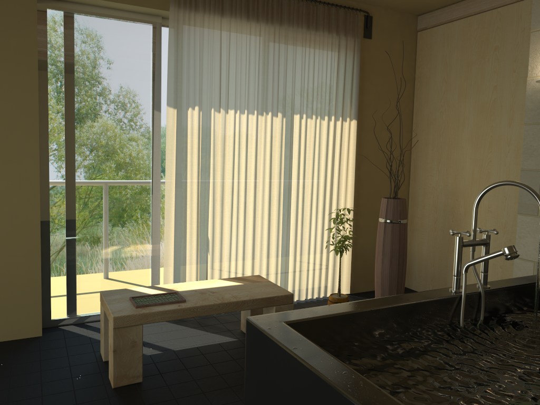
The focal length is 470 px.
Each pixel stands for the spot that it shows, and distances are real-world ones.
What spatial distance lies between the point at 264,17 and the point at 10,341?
300 cm

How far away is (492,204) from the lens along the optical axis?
3803mm

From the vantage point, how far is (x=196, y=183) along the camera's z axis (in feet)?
11.8

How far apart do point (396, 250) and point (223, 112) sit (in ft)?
5.62

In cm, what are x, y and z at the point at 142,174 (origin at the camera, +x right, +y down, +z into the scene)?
(-99, -16, 361)

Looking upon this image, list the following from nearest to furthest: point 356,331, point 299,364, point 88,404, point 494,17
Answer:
point 299,364
point 356,331
point 88,404
point 494,17

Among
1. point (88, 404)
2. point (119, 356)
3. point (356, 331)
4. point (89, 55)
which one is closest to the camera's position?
point (356, 331)

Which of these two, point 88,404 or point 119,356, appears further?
point 119,356

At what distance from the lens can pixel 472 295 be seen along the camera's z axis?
1897 millimetres

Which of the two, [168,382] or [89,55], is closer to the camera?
[168,382]

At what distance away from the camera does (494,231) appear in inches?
76.1

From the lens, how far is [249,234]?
382 centimetres

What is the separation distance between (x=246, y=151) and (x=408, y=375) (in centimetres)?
259

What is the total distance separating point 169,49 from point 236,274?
5.96ft

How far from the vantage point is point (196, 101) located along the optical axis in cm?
355

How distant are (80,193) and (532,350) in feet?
9.74

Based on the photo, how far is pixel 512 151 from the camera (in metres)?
3.64

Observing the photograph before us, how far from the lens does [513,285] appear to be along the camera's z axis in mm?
2019

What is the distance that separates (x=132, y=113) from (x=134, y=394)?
2.01m

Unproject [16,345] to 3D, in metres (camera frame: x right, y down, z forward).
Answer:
(-1.66, 0.98, 3.06)

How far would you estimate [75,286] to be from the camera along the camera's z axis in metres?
3.46

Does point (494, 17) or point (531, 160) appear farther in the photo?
point (494, 17)

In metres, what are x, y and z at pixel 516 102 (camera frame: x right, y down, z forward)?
(1.90, -0.72, 3.61)
